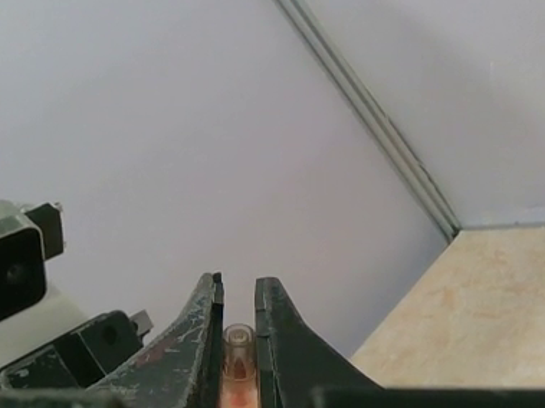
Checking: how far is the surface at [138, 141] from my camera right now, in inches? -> 33.4 in
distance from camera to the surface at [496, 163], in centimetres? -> 89.8 cm
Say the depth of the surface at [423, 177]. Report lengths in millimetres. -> 1034 mm
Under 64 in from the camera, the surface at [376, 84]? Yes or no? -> Yes
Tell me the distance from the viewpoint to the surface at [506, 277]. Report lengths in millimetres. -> 802 mm
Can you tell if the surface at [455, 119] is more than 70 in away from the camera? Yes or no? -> No
